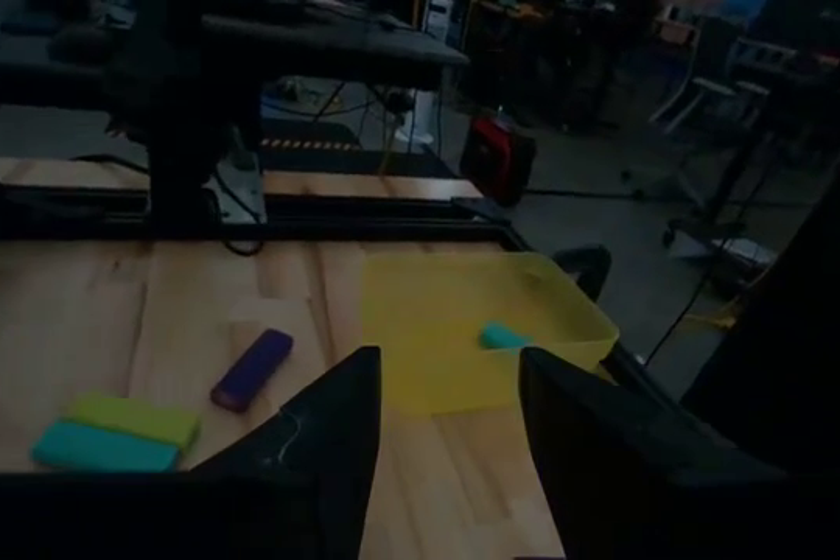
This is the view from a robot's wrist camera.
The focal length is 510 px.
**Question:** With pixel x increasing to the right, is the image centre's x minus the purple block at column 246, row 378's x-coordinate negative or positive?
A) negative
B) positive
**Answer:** B

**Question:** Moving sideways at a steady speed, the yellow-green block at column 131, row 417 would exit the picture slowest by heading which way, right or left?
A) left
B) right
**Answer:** B

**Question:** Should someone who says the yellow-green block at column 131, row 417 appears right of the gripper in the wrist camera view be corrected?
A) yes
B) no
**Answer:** A

